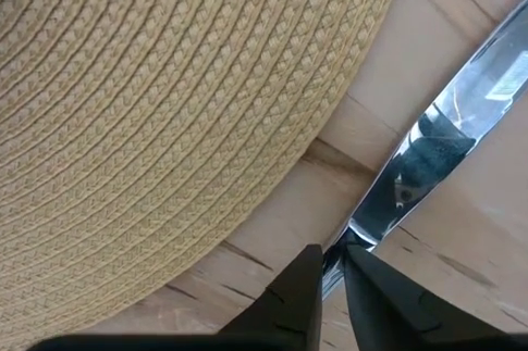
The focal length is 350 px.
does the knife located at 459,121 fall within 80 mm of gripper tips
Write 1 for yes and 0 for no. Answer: 1
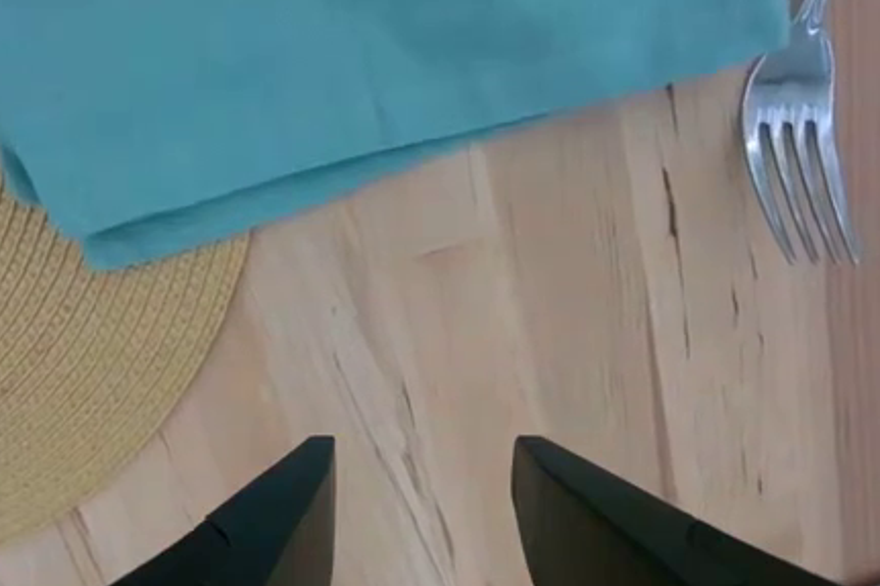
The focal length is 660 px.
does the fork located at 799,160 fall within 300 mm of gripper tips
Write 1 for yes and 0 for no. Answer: 1
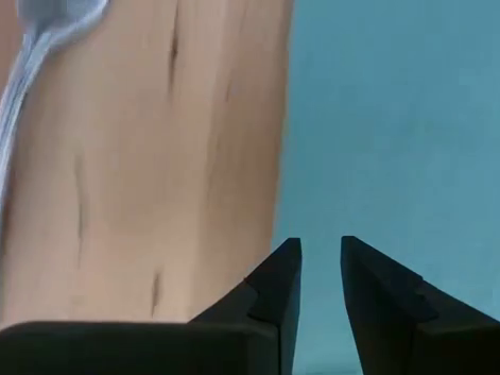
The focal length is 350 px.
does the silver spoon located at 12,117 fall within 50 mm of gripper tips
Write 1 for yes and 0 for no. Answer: 0
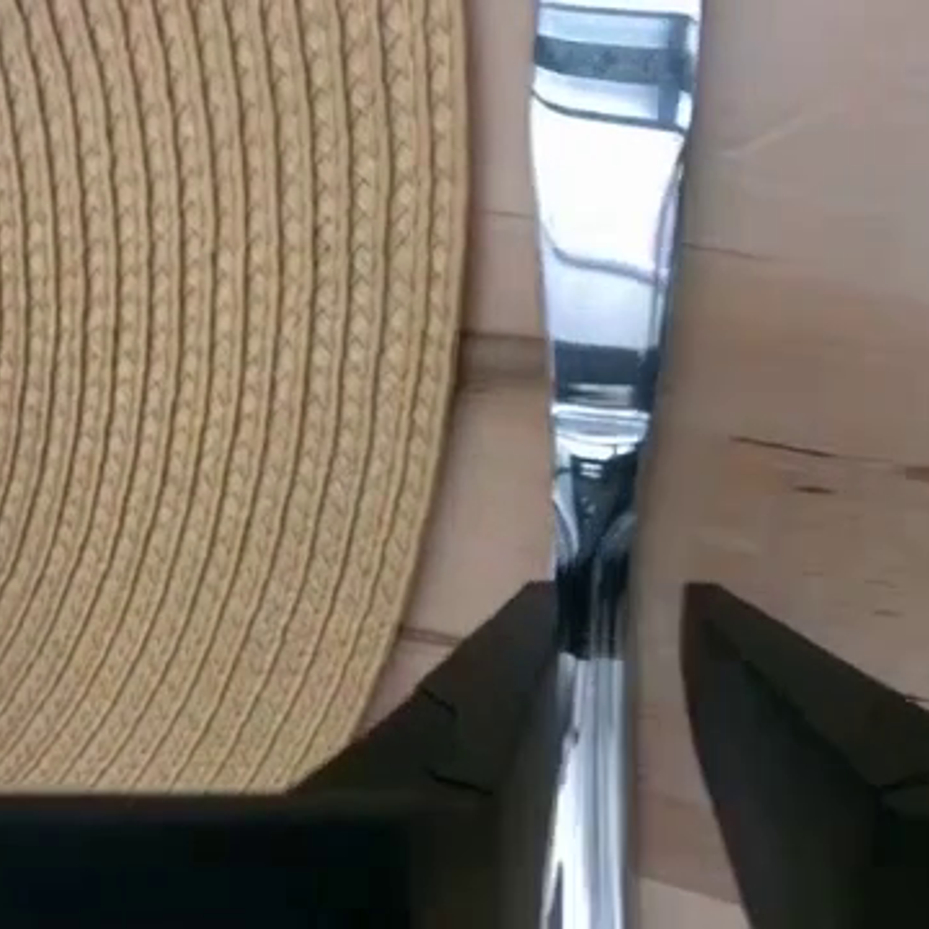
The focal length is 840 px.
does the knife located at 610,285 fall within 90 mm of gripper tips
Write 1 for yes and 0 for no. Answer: 1
